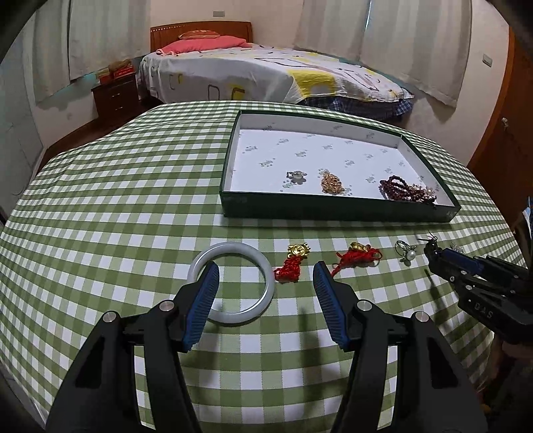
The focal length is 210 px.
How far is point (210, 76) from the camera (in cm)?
71.3
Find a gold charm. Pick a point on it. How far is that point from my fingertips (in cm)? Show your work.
Where the fingertips would meet: at (266, 268), depth: about 13.1 cm
Gold charm: at (302, 250), depth: about 17.8 cm
Forward = object depth - fingertip depth = 17.8 - 13.1 = 4.7 cm
Right of the fingertips: about 3.2 cm
Down from the fingertips: about -0.4 cm
Straight-line distance = sqrt(forward^2 + right^2 + down^2) = sqrt(4.7^2 + 3.2^2 + (-0.4)^2) = 5.7 cm
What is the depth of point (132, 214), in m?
0.194
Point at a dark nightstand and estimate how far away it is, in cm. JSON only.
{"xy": [117, 101], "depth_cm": 134.2}
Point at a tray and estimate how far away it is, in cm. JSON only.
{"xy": [269, 143], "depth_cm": 30.4}
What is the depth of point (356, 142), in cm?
34.3
